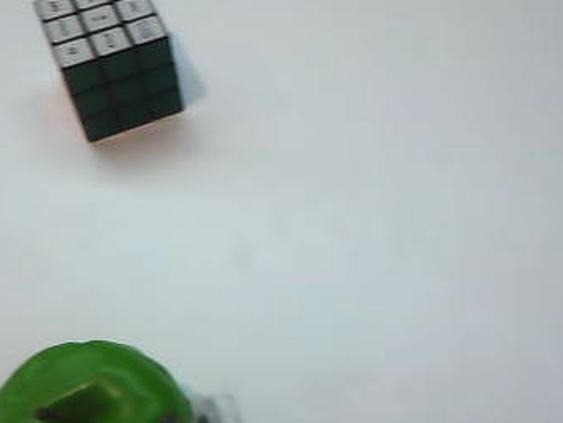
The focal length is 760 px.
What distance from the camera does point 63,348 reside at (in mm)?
280

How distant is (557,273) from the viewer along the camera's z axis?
0.362 metres

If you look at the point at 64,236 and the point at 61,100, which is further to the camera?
the point at 61,100

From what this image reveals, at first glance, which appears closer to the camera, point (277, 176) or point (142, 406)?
point (142, 406)

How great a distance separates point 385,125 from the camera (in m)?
0.414

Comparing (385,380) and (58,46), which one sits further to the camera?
(58,46)

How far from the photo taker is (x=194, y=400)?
334 millimetres

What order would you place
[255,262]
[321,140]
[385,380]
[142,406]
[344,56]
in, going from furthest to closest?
[344,56] → [321,140] → [255,262] → [385,380] → [142,406]

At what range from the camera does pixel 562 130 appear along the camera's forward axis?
0.408 m

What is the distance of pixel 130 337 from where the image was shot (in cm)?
35.0

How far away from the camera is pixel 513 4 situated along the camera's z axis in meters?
0.464

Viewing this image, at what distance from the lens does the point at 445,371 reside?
1.108 feet

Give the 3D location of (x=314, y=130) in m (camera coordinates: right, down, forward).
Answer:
(0.018, -0.044, 0.413)

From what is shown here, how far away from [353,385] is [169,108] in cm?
18.0

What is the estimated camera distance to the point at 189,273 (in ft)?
1.206

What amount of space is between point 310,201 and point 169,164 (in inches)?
3.09

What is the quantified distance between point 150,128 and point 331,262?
12.8 centimetres

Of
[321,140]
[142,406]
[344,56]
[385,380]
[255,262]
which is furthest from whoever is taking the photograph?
[344,56]

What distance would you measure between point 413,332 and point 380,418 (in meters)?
0.042

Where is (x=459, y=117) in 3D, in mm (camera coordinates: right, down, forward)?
(96, -51, 415)

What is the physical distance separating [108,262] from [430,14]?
243 mm

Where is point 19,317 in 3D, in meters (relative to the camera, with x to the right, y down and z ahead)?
(-0.121, 0.049, 0.358)
